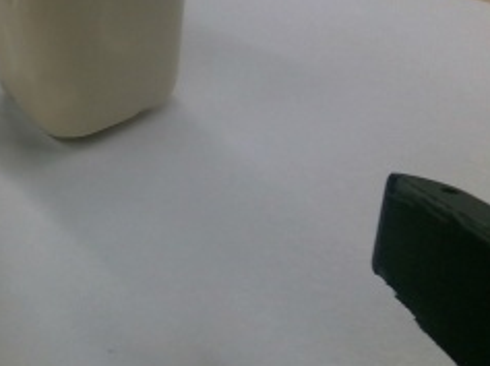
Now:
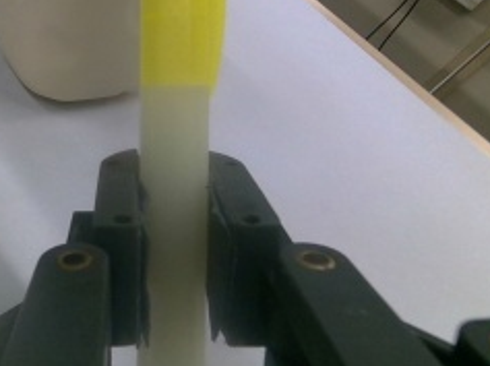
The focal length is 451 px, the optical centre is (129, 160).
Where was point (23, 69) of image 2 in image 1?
[39, 118]
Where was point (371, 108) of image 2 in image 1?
[438, 38]
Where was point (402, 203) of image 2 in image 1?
out of view
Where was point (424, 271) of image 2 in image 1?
out of view
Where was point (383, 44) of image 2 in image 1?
out of view
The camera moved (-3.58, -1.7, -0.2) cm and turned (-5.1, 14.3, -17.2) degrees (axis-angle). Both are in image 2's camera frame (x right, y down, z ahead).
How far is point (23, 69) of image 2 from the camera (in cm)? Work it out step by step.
In image 1: (39, 118)
Lens distortion: small
With the camera's turn undone = (39, 118) rotated by (5.1, -14.3, 17.2) degrees = (-62, 27)
Disparity in x = -62 - 23 = -85 px
Pixels from centre = -62 - 129 = -191 px
Depth = (focal length * move right - pixels from centre * move ahead) / disparity = (451 * (-3.58) - (-191) * (-0.2)) / (-85) = (-1614.58 - 38.2) / (-85) = -1652.78 / (-85) = 19.4 cm
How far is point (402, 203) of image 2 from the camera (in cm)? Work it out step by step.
In image 1: out of view, so can't triangulate
Depth ≈ 26.9 cm
